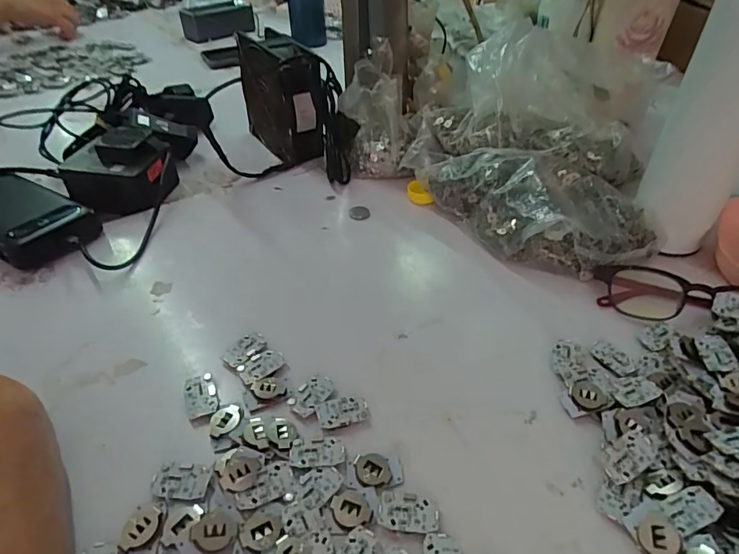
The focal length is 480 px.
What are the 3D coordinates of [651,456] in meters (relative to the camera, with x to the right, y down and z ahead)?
(0.150, 0.096, 0.249)

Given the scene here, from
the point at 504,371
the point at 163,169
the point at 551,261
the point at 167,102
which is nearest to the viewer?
the point at 504,371

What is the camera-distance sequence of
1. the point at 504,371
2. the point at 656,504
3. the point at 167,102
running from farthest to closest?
1. the point at 167,102
2. the point at 504,371
3. the point at 656,504

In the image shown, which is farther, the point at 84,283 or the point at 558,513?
the point at 84,283

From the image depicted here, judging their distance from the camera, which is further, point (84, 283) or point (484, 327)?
point (84, 283)

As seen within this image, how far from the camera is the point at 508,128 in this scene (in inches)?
17.19

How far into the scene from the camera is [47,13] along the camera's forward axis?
94.6cm

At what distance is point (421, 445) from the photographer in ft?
0.884

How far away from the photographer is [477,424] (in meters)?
0.281

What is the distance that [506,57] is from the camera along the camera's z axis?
1.537 feet

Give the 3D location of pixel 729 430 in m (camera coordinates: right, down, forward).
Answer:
(0.190, 0.081, 0.245)

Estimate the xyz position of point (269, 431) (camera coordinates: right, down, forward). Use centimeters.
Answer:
(-5.6, 8.7, 27.0)

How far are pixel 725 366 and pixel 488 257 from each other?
0.584 ft

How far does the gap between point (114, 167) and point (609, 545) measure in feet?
1.566

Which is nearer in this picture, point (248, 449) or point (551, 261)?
point (248, 449)

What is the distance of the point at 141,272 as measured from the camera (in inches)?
15.26

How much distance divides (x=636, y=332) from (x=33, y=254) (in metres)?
0.465

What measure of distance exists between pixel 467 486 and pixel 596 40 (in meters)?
0.532

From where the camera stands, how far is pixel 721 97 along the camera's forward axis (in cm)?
32.6

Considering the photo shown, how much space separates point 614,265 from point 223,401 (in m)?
0.293

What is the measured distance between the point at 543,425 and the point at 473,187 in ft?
0.691

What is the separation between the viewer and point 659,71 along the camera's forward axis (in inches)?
16.75

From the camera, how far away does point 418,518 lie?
235 mm
